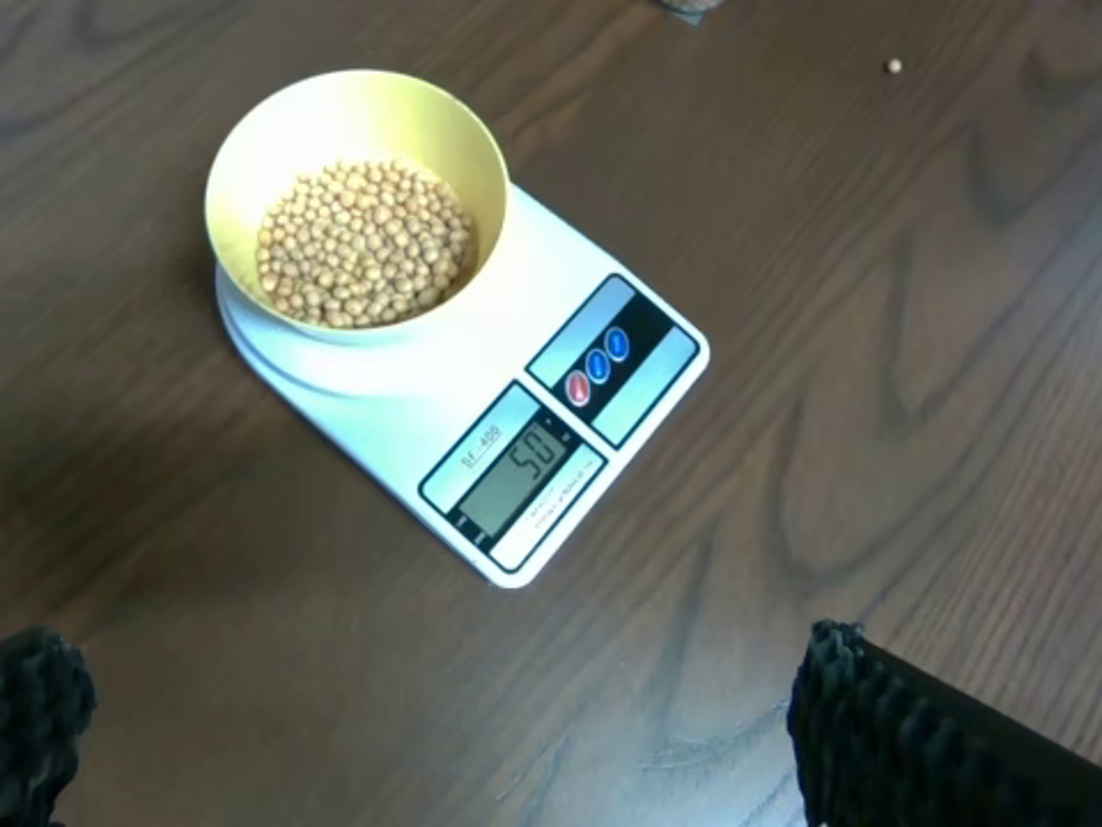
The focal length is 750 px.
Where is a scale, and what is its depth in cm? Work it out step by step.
Location: (499, 412)
Edges: (350, 455), (555, 213)
Apparent span = sqrt((555 - 350)**2 + (455 - 213)**2) = 317 px
True span ~ 15.1 cm
Depth = focal length * true span / apparent span = 750 * 15.1 / 317 = 35.7 cm
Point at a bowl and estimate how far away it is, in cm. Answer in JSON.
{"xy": [352, 116], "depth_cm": 32.4}
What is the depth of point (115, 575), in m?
0.322
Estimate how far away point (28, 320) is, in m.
0.361
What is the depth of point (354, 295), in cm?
30.9
